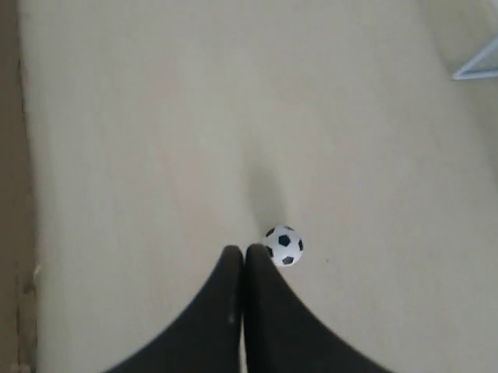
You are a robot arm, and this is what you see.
Tell me if the soccer ball is further right than the fingers. Yes or no?
yes
How far in the gripper's pointing direction does the soccer ball lie beyond the fingertips?
approximately 18.3 centimeters
